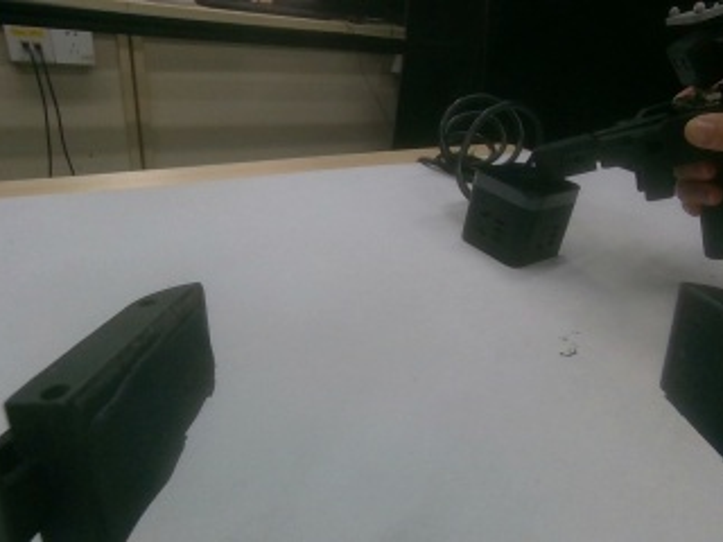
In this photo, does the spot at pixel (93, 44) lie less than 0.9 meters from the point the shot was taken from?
no

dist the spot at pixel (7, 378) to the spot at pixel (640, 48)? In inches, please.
about 41.5 inches

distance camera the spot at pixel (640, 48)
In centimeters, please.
about 88.3 centimeters

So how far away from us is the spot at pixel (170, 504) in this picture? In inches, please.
about 6.7 inches

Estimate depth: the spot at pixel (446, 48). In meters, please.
about 1.285 meters

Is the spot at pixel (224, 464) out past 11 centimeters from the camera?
yes

